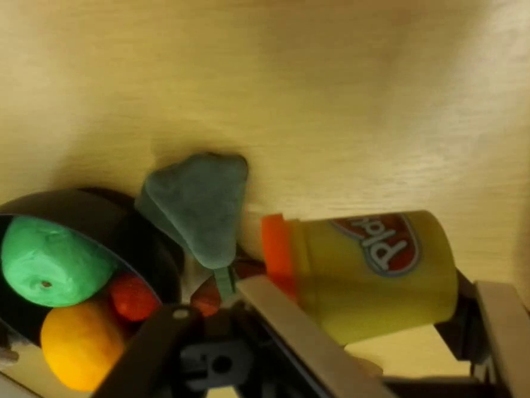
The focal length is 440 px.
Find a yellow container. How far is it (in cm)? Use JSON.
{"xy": [365, 271], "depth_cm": 13.1}
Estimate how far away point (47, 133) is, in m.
0.33
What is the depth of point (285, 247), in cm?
13.4
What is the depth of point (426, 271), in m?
0.13
